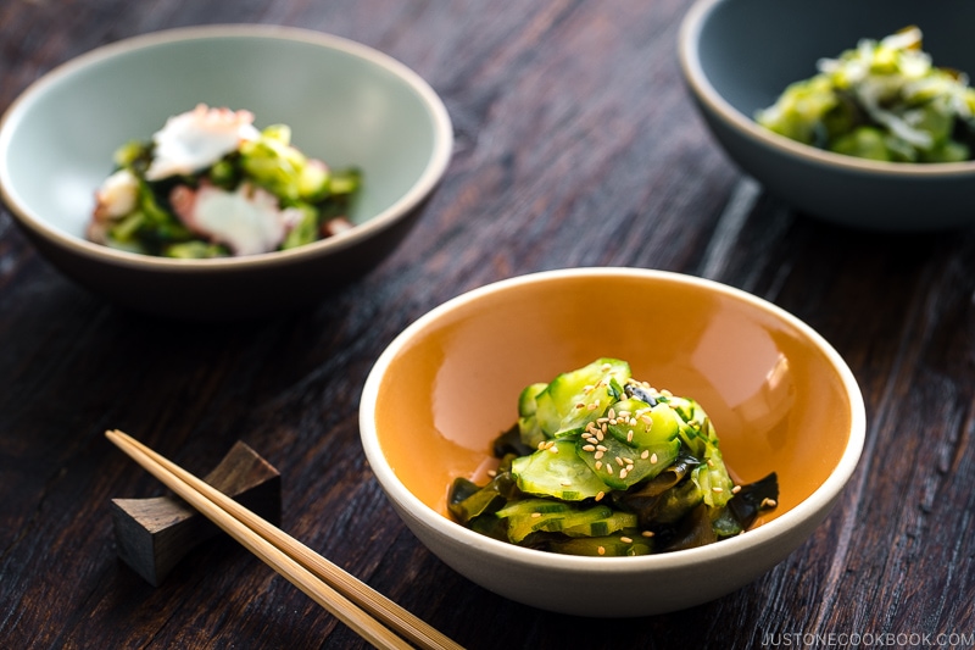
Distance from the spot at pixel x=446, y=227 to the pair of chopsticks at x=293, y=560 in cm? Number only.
20.4
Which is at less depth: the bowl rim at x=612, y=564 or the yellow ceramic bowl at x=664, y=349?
bowl rim
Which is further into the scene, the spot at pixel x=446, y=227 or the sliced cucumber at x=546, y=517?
spot at pixel x=446, y=227
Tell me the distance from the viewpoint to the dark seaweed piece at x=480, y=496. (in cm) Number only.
43.6
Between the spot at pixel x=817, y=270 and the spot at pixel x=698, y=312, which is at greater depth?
spot at pixel x=817, y=270
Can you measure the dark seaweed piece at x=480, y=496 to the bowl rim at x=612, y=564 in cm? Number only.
6.2
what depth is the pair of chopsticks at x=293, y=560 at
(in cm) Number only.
43.4
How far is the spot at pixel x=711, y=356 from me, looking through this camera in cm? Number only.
47.8
